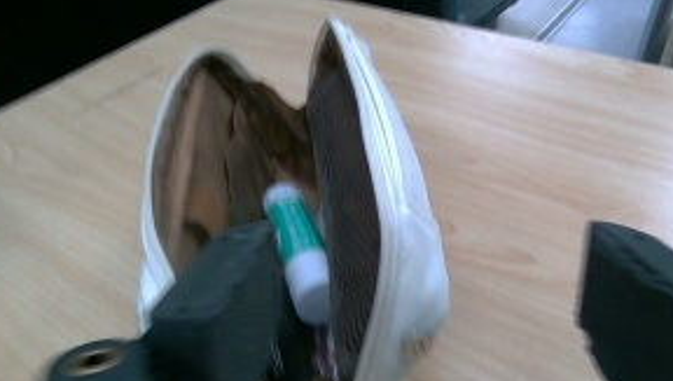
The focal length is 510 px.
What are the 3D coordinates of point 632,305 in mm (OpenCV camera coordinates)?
(46, 18, 74)

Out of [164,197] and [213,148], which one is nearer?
[164,197]

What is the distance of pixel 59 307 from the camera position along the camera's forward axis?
0.982ft

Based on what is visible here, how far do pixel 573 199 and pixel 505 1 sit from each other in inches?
68.32

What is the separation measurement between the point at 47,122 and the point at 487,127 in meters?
0.368

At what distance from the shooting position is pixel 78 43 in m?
0.942

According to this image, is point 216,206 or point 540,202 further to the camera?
point 540,202

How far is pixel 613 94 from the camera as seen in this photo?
377 millimetres

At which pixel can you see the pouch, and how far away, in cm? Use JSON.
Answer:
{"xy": [384, 237], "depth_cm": 15.7}

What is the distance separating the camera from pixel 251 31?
1.801 ft

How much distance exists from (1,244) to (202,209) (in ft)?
0.721

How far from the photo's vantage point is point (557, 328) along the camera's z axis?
0.237 metres

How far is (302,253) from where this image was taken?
24.4cm

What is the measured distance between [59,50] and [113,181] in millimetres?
655

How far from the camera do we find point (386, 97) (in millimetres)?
223

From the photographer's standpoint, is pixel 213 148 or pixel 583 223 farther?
pixel 583 223

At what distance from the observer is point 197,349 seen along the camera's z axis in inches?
2.61

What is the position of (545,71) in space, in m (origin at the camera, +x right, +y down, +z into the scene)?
(0.175, -0.099, 0.415)
